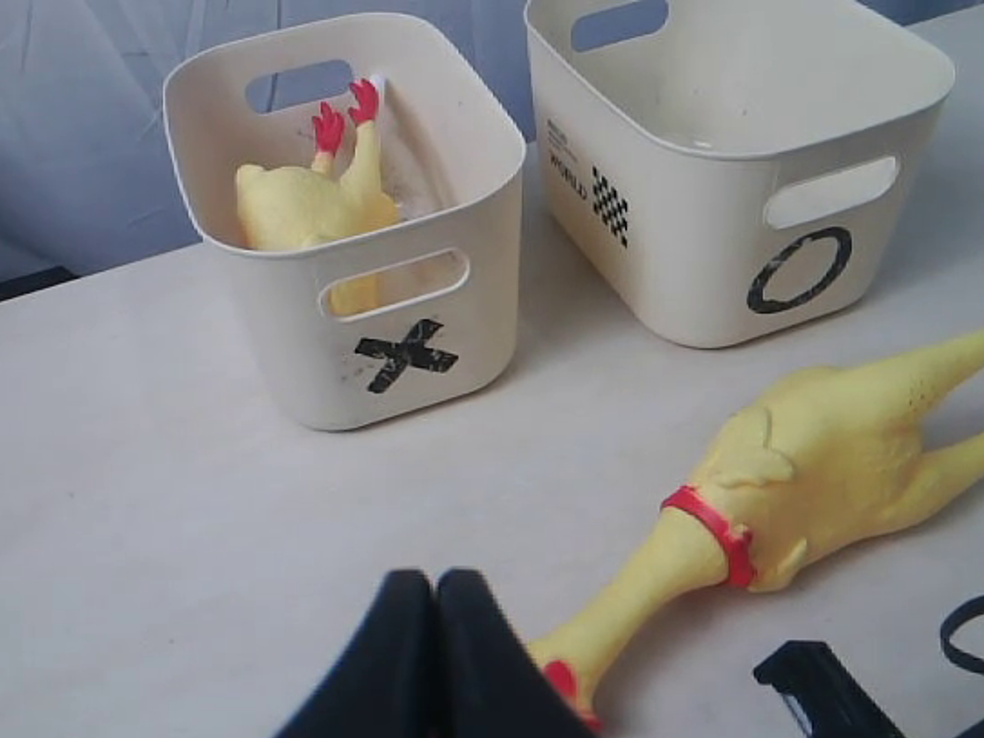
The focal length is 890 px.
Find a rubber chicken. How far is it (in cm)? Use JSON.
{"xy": [818, 470], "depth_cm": 39.2}
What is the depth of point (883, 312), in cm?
55.4
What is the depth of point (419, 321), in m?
0.477
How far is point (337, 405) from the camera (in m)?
0.509
